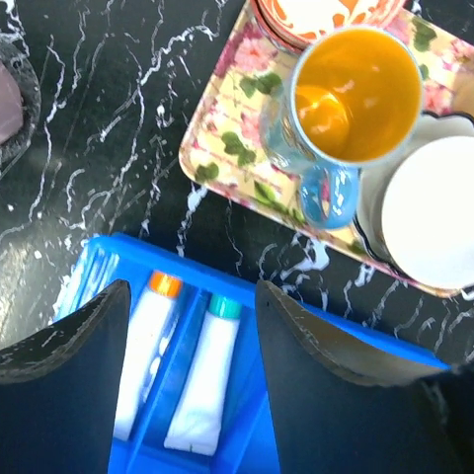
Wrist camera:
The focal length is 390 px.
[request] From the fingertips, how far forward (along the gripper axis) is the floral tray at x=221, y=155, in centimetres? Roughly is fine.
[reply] 20 cm
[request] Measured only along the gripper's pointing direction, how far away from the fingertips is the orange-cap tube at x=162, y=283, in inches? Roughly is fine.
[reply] 4 in
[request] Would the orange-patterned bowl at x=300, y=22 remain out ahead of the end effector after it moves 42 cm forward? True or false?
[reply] false
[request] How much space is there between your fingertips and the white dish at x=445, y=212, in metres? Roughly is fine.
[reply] 0.25 m
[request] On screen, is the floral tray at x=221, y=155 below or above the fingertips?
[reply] above
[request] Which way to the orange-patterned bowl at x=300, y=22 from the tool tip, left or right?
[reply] right
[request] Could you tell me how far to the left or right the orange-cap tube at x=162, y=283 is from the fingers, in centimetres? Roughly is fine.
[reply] left: 3 cm
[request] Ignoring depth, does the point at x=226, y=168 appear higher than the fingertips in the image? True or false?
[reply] true
